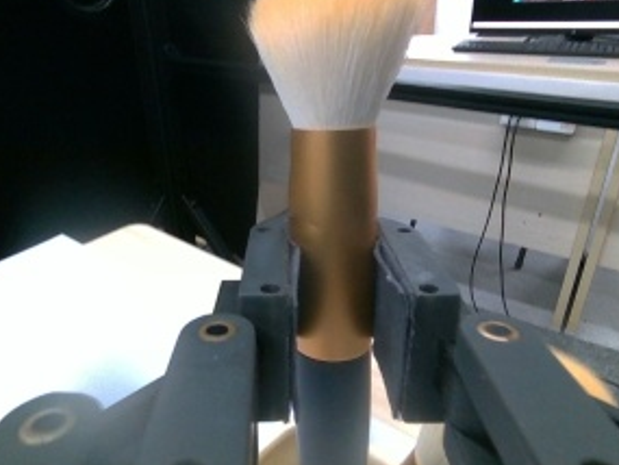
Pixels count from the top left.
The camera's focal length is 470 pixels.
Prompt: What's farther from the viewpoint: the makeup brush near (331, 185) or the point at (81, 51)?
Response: point at (81, 51)

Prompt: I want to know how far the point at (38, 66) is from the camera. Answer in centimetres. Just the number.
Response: 122

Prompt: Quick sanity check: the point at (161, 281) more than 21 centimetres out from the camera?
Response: yes

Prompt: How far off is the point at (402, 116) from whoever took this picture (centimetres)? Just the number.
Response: 140

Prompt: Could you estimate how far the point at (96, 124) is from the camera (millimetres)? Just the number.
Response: 1404

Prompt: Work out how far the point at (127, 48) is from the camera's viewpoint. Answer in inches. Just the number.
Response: 56

